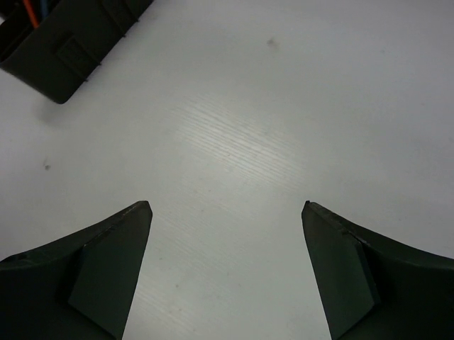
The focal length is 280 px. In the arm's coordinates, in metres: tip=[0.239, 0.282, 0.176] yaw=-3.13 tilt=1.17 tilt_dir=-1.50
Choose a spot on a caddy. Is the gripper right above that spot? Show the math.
Caddy: pixel (67, 42)
Where the gripper would land: (251, 234)
Offset right in the image ≈ -0.224 m
Offset up in the image ≈ 0.242 m
Image right, in the arm's axes = (cos(yaw), sin(yaw)) = (cos(-3.13), sin(-3.13)) = (-1.000, -0.012)
Image up, in the arm's axes = (-sin(yaw), cos(yaw)) = (0.012, -1.000)
Move = offset right × image right + offset up × image up = -0.224 × (-1.000, -0.012) + 0.242 × (0.012, -1.000) = (0.227, -0.239) m
New position = tip + move = (0.239, 0.282) + (0.227, -0.239) = (0.466, 0.043) m
Distance to move = √(0.227² + (-0.239)²) = 0.330 m
Lined up (within 0.02 m)? 0.330 ≥ 0.02, so no
